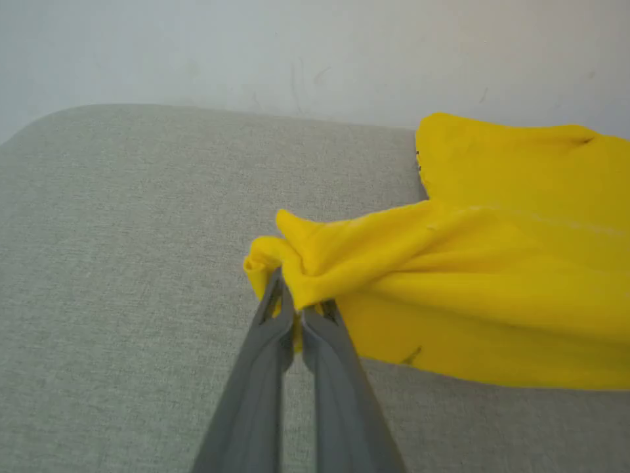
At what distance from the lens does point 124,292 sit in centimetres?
18.7

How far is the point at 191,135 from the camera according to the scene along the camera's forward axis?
1.024 feet

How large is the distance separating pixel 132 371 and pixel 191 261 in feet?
0.227

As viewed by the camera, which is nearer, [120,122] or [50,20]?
[120,122]

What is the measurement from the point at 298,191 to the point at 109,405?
0.579 feet

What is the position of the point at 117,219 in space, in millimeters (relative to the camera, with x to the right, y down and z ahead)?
(-141, -12, 226)

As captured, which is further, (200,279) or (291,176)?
(291,176)

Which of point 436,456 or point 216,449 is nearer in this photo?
point 216,449

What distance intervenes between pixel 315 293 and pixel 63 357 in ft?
0.513

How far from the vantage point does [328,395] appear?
0.208 ft

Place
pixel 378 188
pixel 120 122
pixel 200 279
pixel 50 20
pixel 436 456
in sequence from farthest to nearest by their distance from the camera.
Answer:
pixel 50 20
pixel 120 122
pixel 378 188
pixel 200 279
pixel 436 456

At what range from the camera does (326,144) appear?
0.317 meters

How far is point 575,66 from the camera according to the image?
409 mm

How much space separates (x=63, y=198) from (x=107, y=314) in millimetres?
122

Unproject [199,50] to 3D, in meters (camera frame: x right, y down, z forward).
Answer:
(-0.159, -0.255, 0.433)

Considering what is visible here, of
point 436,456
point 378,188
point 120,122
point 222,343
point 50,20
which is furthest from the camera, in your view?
point 50,20

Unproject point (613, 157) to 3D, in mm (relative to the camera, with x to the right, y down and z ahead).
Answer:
(314, -83, 335)

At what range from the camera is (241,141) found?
30.8 cm

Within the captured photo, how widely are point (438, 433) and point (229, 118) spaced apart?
330 mm

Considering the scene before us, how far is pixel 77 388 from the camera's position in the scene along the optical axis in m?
0.153

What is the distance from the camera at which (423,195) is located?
10.28 inches

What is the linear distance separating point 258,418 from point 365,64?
46.4 centimetres

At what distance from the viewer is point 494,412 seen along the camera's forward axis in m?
0.154
